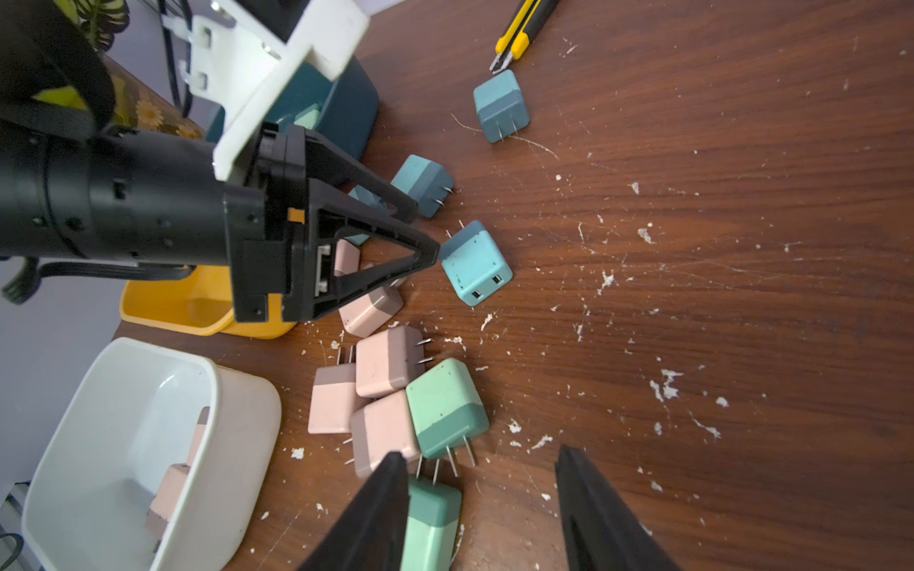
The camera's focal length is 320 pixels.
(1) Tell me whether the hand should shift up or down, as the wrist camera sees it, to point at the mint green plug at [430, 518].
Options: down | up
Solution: down
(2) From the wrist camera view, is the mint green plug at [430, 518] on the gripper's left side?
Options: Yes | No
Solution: Yes
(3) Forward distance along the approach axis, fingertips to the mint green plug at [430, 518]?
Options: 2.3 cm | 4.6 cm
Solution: 4.6 cm
